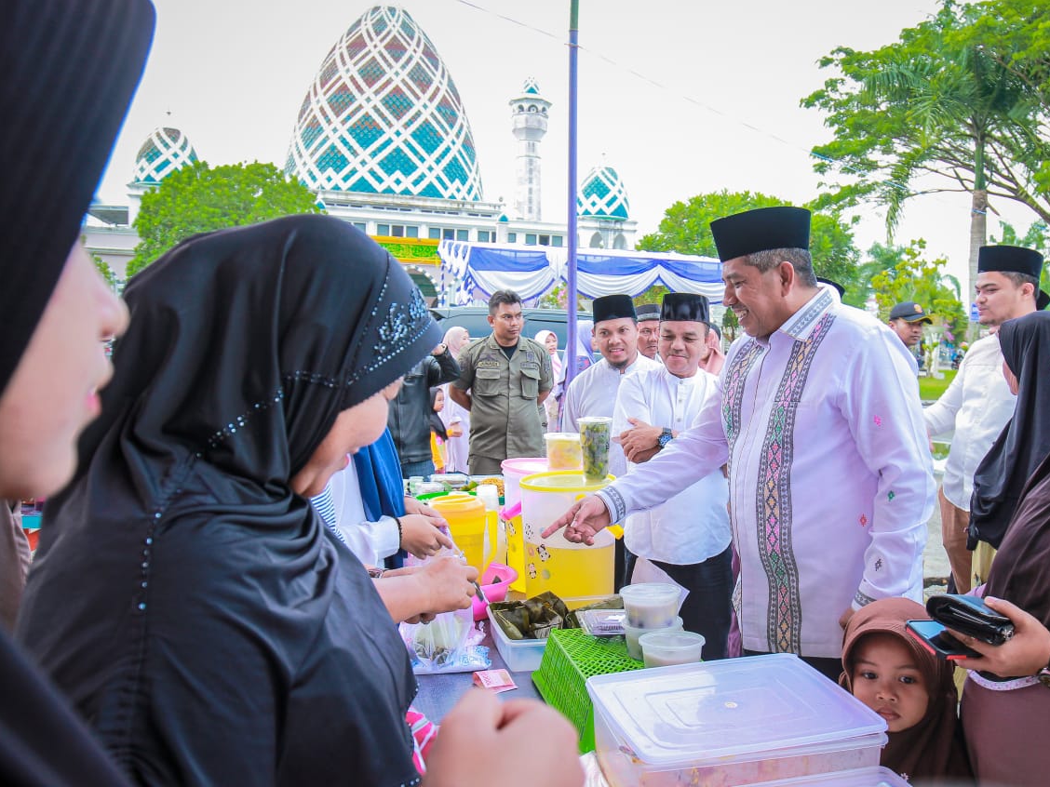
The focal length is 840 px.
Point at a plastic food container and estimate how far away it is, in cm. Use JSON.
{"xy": [514, 522], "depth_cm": 217.6}
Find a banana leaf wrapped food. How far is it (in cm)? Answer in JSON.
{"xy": [542, 615], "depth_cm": 165.8}
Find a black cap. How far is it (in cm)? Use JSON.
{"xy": [761, 231], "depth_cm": 184.4}
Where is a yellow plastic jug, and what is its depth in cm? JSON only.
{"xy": [558, 550], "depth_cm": 186.7}
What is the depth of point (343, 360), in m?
0.945
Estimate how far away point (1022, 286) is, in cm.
316.3
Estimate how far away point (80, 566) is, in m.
0.789
